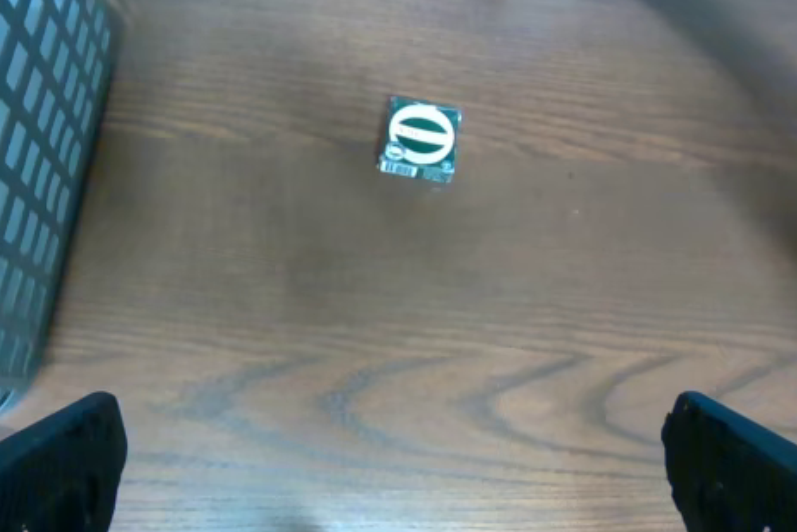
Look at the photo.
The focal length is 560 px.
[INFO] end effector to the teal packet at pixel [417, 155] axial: 38.3 centimetres.
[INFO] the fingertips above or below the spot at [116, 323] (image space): Below.
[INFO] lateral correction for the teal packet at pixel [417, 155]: Right.
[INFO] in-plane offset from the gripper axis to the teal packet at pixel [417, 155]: Right 2.4 centimetres / down 8.3 centimetres.
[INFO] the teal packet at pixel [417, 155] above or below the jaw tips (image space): Above.
